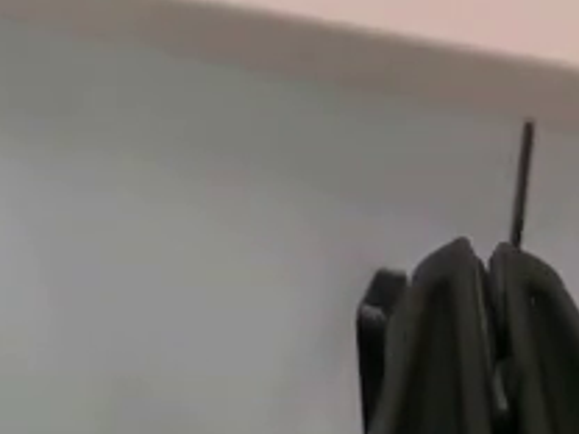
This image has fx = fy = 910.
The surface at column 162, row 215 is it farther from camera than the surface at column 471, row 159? Yes
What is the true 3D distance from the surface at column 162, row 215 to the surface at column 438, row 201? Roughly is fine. 0.11m
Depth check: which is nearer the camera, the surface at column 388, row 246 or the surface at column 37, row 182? The surface at column 388, row 246
